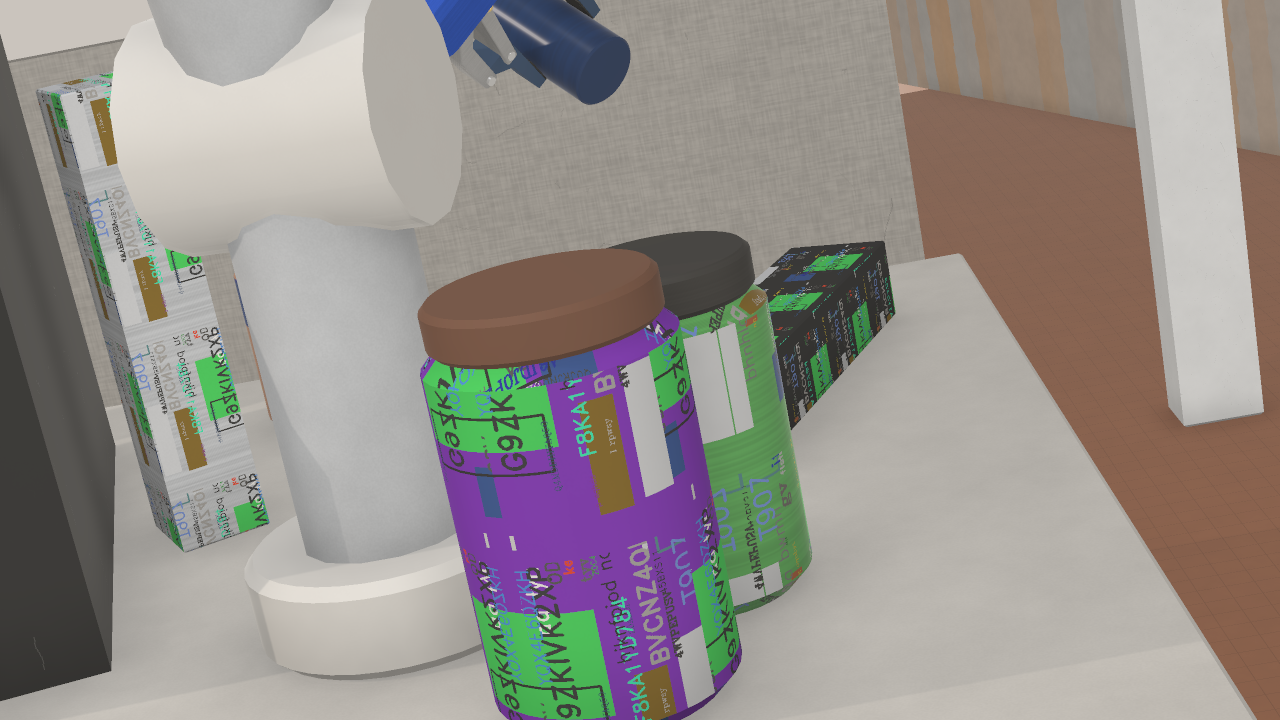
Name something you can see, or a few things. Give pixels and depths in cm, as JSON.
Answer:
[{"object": "cylinder", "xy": [566, 46], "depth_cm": 93.9}, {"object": "box", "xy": [154, 334], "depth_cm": 81.1}]

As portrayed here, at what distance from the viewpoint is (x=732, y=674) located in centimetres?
61.3

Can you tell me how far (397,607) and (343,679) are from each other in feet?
0.120

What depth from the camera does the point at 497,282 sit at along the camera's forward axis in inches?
23.79

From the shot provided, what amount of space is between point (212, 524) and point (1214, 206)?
1.972m

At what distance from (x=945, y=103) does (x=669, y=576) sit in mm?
4649

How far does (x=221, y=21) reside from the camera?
0.622m

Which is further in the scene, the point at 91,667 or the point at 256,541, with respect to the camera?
the point at 256,541

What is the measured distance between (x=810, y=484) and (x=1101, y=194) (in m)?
3.278

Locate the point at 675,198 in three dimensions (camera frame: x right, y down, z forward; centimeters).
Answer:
(2.5, -11.2, 137.2)

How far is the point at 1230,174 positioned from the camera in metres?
2.548

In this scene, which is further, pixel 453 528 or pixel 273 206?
pixel 453 528

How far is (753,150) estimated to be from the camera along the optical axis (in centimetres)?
136.3

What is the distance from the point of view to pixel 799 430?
83.6cm

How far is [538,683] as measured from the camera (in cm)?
59.5

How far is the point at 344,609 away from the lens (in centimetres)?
66.5

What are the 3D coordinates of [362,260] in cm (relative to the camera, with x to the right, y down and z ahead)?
(-9.2, -3.3, 65.8)

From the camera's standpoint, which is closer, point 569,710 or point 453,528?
point 569,710
